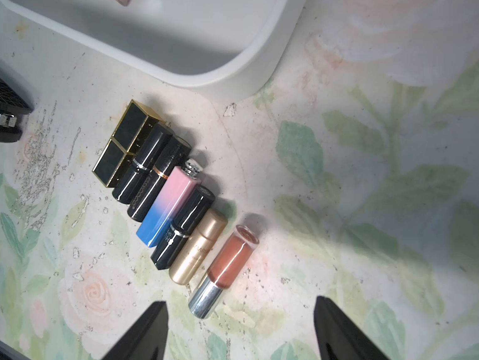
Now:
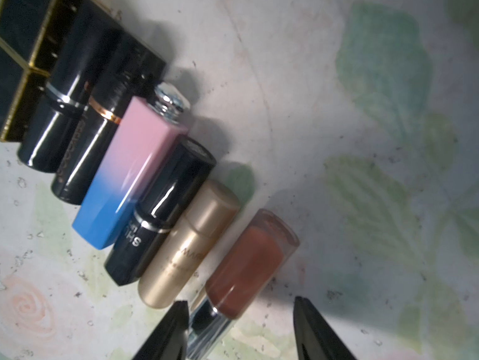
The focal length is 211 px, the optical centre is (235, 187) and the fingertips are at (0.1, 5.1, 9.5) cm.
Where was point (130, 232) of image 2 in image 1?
[167, 236]
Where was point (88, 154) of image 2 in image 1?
[149, 194]
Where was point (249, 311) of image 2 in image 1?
[233, 290]
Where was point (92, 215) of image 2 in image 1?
[147, 228]
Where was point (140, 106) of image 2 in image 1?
[177, 170]
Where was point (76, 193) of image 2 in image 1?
[141, 215]
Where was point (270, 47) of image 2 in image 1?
[243, 140]
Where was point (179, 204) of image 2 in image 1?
[194, 221]
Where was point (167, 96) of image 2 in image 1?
[190, 166]
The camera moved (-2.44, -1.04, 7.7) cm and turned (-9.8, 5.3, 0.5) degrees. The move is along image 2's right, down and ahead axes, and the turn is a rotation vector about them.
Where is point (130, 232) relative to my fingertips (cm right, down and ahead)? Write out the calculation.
In image 1: (167, 236)
Lens distortion: small, but non-square pixels can throw off triangulation
Depth ≈ 9.7 cm
Right of the camera ≈ -4.8 cm
Down from the camera ≈ 1.9 cm
Offset = (right, down, depth) - fingertips = (-4.8, 1.9, 9.7) - (0.1, 5.1, 9.5) = (-4.9, -3.2, 0.2) cm
Between the fingers? no
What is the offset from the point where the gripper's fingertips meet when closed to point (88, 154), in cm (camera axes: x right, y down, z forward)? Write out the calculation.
In image 1: (149, 194)
Lens distortion: small
Without the rotation = (149, 194) rotated by (9.8, -5.3, -0.5) degrees = (124, 158)
Parallax in x = 124 - 88 = 36 px
Pixels from centre = 124 - 235 = -111 px
Depth = (focal length × move right - pixels from centre × move ahead) / parallax = (211 × (-2.44) - (-111) × 7.7) / 36 = (-514.84 - (-854.7)) / 36 = 339.86 / 36 = 9.4 cm
Right of the camera = (x - centre x) × depth / focal length = (88 - 235) × 9.4 / 211 = -6.5 cm
Down from the camera = (y - centre y) × depth / focal length = (154 - 187) × 9.4 / 211 = -1.5 cm
Offset = (right, down, depth) - fingertips = (-6.5, -1.5, 9.4) - (0.1, 5.1, 9.5) = (-6.6, -6.6, -0.1) cm
Between the fingers? no
